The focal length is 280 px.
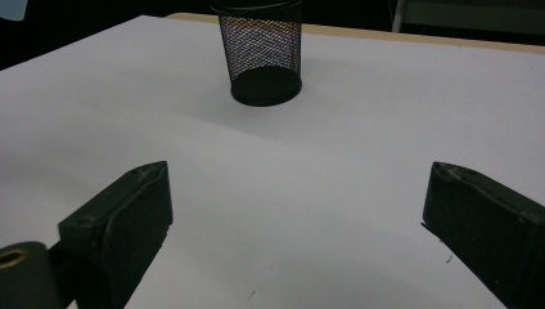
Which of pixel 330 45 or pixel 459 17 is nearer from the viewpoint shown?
pixel 330 45

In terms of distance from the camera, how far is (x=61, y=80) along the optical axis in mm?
392

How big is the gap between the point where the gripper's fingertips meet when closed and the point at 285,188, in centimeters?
10.4

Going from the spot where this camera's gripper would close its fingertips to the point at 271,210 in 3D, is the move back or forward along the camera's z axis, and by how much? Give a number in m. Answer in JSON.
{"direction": "forward", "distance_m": 0.089}

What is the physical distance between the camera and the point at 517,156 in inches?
8.62

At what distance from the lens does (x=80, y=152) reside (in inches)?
10.58

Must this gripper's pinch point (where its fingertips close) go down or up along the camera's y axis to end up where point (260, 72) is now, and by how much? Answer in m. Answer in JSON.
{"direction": "up", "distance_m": 0.086}

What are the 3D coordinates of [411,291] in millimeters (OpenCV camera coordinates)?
(78, 76, 154)

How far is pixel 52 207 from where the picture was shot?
220mm

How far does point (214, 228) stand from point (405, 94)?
237 millimetres

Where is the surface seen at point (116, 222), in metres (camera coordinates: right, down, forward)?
(-0.033, 0.015, 0.059)

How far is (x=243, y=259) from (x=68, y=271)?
0.13 metres

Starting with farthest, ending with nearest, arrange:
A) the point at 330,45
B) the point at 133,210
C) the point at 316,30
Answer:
the point at 316,30 → the point at 330,45 → the point at 133,210

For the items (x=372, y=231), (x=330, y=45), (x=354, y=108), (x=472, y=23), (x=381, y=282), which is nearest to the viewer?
(x=381, y=282)

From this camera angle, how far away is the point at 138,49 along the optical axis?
45.5 cm

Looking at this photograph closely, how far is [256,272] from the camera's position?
169 millimetres

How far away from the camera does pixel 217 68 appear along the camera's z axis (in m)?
0.38

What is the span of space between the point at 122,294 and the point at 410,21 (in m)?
1.78

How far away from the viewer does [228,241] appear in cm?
18.6

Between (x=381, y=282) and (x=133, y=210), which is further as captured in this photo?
(x=381, y=282)

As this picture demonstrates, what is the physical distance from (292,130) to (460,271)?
0.17 m

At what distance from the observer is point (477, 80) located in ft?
1.00

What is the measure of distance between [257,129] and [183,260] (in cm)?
13.8

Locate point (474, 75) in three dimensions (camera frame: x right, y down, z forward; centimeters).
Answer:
(22.8, -8.8, 31.1)

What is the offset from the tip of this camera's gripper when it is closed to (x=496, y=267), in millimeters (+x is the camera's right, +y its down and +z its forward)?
(46, 21, -44)

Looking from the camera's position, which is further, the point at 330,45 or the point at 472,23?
the point at 472,23

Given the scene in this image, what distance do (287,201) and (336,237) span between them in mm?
44
